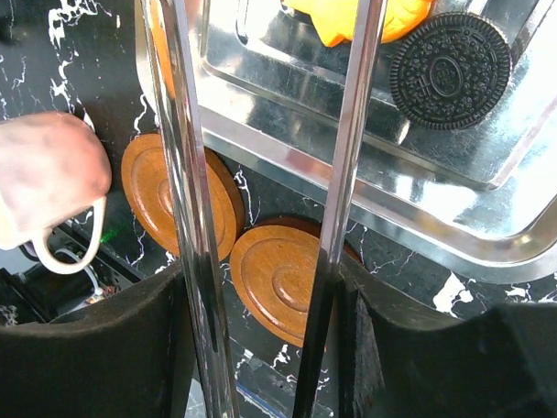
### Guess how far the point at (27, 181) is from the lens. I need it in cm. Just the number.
25

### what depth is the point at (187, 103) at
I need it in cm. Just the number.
8

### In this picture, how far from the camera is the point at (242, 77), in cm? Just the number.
21

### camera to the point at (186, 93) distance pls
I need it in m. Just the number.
0.08

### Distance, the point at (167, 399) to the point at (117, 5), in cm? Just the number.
24

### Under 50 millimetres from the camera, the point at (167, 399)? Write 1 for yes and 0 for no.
0

